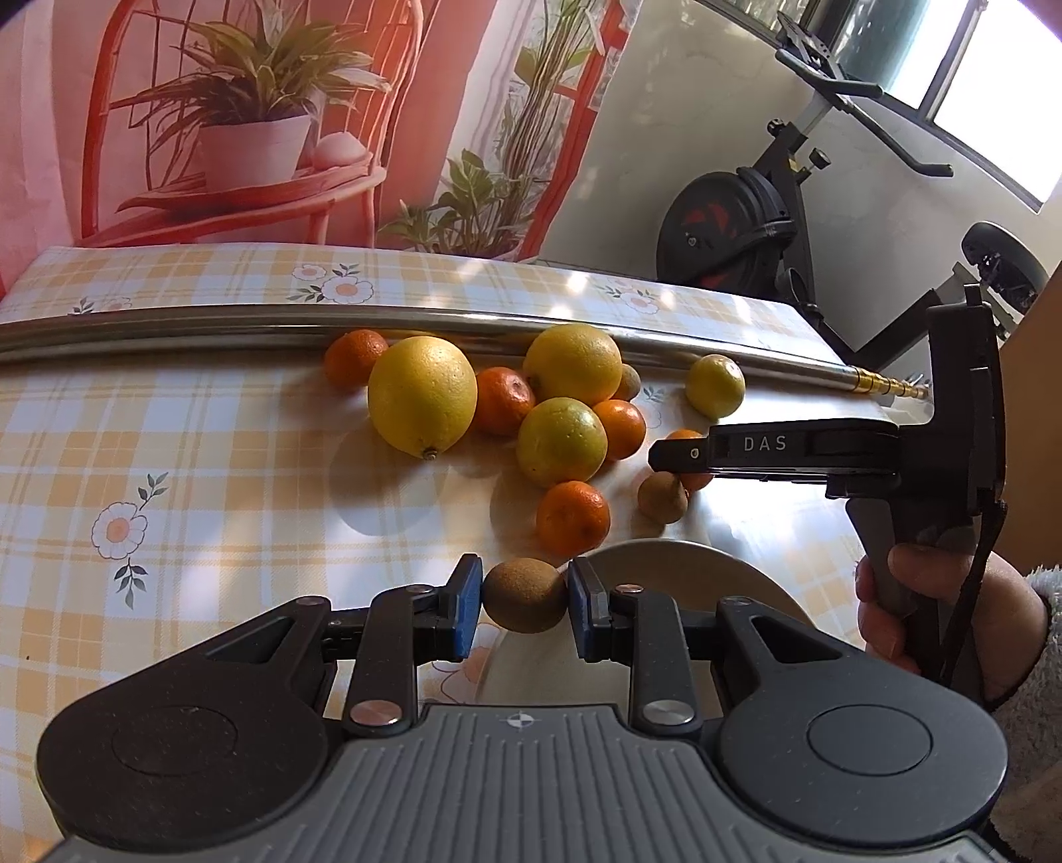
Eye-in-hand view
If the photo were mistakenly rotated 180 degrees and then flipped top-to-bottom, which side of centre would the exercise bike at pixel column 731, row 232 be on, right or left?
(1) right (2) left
2
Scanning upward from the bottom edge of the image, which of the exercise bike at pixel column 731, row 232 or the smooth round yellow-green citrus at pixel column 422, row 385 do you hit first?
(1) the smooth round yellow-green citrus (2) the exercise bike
1
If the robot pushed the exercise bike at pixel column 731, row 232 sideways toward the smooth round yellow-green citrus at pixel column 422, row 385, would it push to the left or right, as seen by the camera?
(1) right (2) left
2
